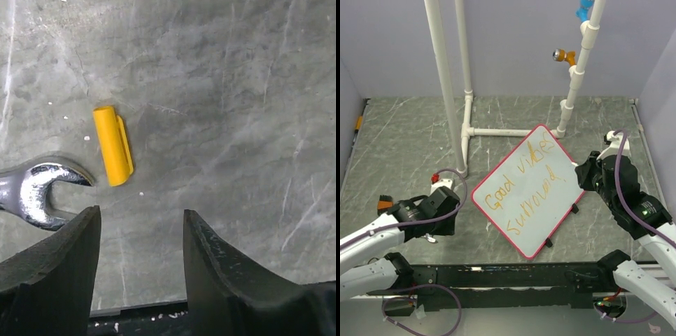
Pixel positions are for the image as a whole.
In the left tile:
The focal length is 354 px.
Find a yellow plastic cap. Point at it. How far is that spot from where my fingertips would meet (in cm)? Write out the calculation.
Where the fingertips would meet: at (141, 215), depth ≈ 14.9 cm
Yellow plastic cap: at (114, 145), depth ≈ 18.5 cm
Ahead = object depth - fingertip depth = 18.5 - 14.9 = 3.6 cm
Right of the fingertips ≈ -1.6 cm
Down from the fingertips ≈ -3.2 cm
Distance = √(ahead² + right² + down²) = √(3.6² + (-1.6)² + (-3.2)²) = 5.1 cm
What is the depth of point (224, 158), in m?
0.200
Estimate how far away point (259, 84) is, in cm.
18.6
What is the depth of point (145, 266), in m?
0.224
